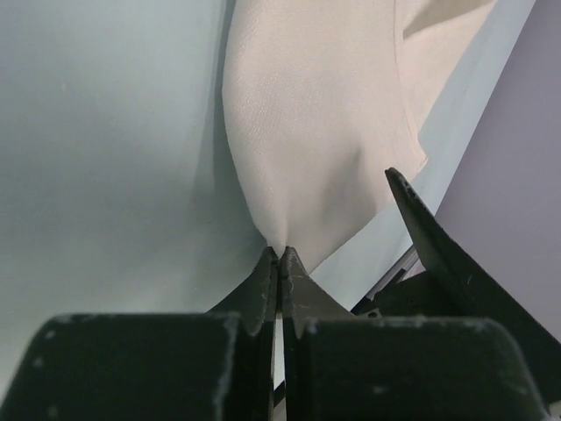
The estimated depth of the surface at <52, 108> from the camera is 81 millimeters.
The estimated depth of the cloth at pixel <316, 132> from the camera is 176 millimeters.
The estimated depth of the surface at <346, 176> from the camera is 219 millimeters.
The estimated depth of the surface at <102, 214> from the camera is 103 millimeters.
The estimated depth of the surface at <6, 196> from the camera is 81 millimeters.
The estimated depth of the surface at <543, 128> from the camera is 661 millimeters.
